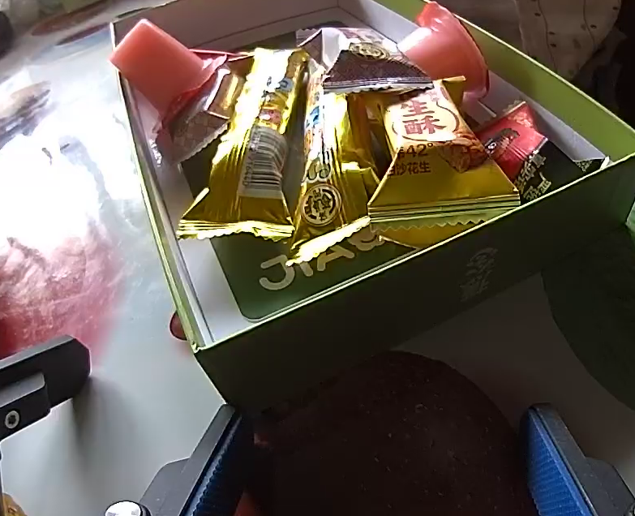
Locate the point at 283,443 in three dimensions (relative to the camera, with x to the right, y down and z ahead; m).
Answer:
(-0.010, 0.048, 0.123)

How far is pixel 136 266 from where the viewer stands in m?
0.173

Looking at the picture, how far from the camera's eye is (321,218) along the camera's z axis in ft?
0.512

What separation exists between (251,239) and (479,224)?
82 mm

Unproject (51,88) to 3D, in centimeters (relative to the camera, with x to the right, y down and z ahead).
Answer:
(-18.7, -11.7, 29.8)

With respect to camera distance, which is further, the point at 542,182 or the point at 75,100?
the point at 75,100

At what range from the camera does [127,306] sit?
0.161 m

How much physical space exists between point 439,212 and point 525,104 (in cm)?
8.6

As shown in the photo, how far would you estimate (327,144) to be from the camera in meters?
0.166

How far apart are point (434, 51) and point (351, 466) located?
156mm

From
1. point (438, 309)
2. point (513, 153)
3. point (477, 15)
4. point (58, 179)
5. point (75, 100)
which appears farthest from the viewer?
point (477, 15)

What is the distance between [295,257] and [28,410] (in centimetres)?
9.2

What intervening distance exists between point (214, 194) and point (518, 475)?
0.407 ft

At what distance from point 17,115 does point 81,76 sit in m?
0.051

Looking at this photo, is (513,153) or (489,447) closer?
(489,447)

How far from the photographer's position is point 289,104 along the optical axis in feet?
0.626

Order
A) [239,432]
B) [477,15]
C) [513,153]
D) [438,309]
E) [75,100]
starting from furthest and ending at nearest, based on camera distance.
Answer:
[477,15], [75,100], [513,153], [438,309], [239,432]

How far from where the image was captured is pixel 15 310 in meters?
0.167

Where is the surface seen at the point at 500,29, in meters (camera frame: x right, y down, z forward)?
(0.228, -0.300, 0.567)

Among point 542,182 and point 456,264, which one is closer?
point 456,264

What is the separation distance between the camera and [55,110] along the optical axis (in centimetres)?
27.2

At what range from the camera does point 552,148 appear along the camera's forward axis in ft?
0.472

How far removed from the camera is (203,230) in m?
0.158
